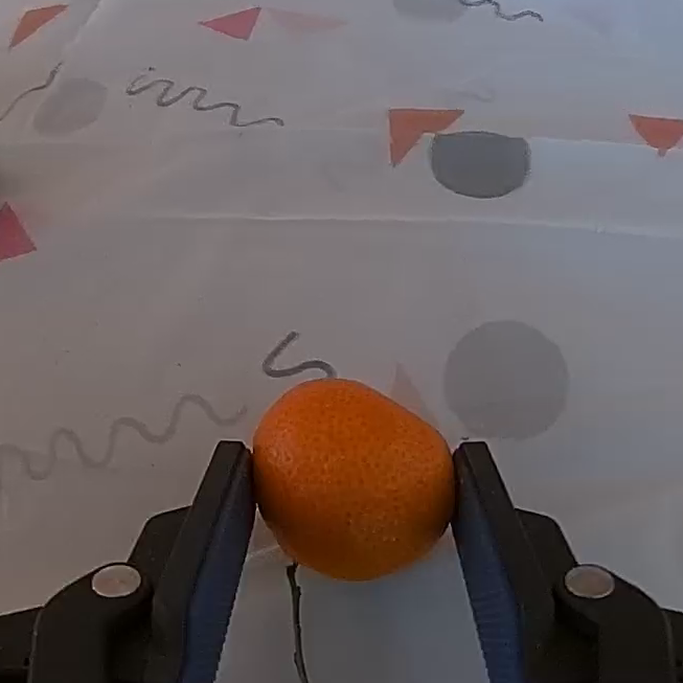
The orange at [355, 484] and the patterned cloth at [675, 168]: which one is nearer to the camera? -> Looks like the orange.
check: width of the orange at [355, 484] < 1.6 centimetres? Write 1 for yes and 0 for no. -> 0
